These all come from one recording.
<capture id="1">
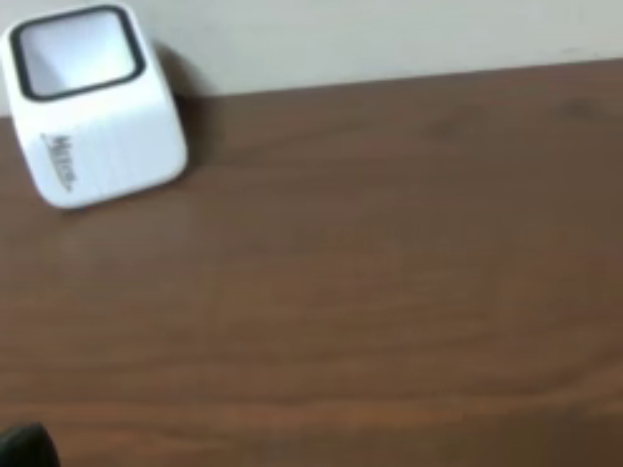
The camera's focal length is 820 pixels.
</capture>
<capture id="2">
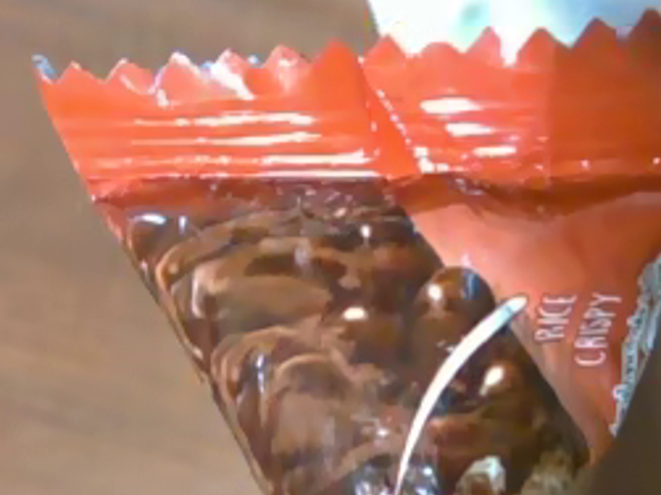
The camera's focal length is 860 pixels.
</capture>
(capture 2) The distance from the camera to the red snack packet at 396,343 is 7.3 centimetres.
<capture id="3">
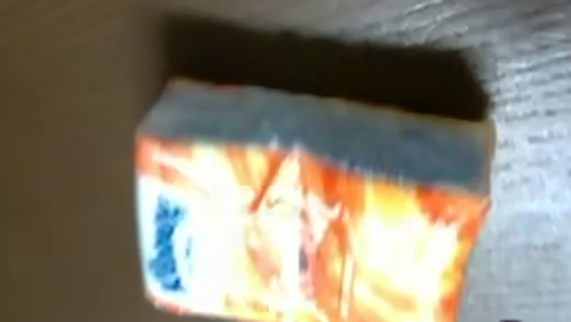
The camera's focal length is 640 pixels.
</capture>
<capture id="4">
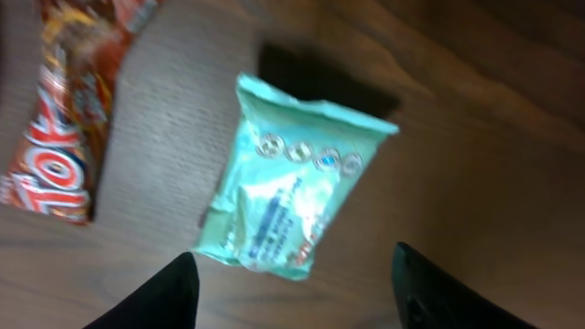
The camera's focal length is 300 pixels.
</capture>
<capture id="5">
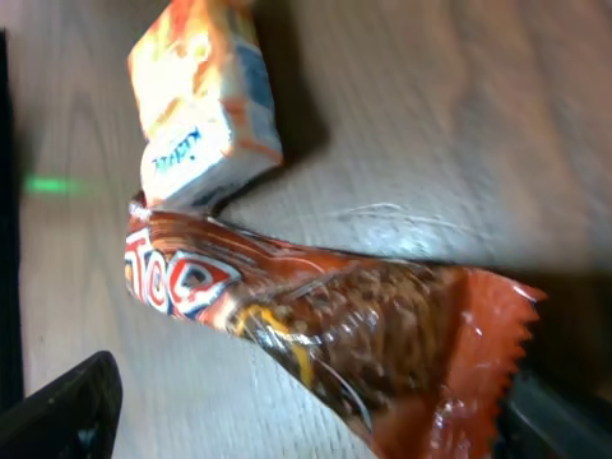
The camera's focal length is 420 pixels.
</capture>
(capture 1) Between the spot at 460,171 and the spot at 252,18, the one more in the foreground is the spot at 460,171.
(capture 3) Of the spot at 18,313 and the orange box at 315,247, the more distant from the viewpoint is the spot at 18,313.
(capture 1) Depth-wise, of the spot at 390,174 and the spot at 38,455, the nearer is the spot at 38,455.
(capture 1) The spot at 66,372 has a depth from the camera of 38.8 centimetres.
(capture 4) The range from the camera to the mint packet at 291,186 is 16.1 centimetres.
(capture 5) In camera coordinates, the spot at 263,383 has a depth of 14.8 centimetres.
